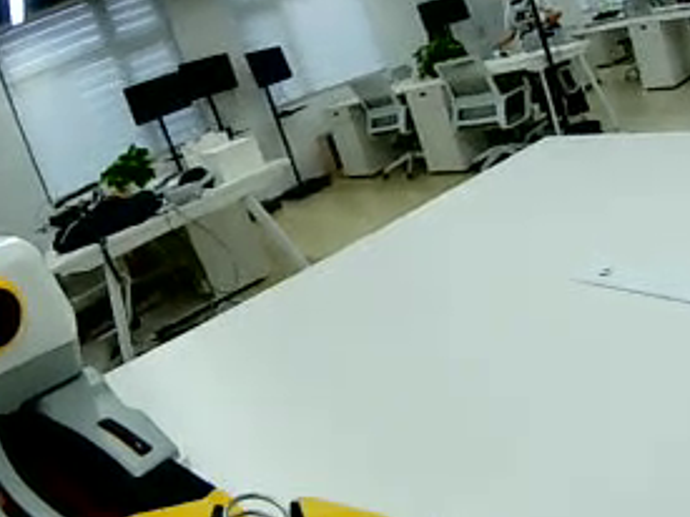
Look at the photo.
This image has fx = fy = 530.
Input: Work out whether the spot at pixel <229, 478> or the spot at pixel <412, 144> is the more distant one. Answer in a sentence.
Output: Comparing the spot at pixel <412, 144> and the spot at pixel <229, 478>, the more distant object is the spot at pixel <412, 144>.
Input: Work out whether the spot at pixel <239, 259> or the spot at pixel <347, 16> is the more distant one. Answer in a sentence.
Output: Comparing the spot at pixel <347, 16> and the spot at pixel <239, 259>, the more distant object is the spot at pixel <347, 16>.
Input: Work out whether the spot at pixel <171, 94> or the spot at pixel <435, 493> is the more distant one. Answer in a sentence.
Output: Comparing the spot at pixel <435, 493> and the spot at pixel <171, 94>, the more distant object is the spot at pixel <171, 94>.
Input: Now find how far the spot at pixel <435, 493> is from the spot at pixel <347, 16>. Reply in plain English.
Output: Straight-line distance, the spot at pixel <347, 16> to the spot at pixel <435, 493>: 5.77 m.
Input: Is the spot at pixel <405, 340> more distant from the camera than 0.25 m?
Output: Yes
